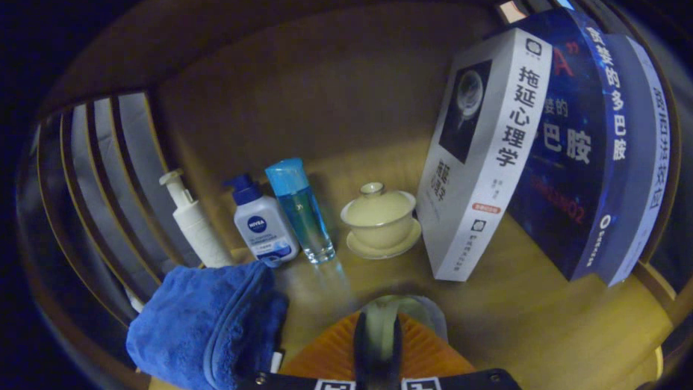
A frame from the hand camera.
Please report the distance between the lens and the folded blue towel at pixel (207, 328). It's 14.1 centimetres away.
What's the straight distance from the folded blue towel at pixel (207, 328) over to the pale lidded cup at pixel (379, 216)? Estimated: 20.1 centimetres.
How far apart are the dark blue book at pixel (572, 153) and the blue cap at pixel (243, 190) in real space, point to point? About 33.2 centimetres, straight-line.
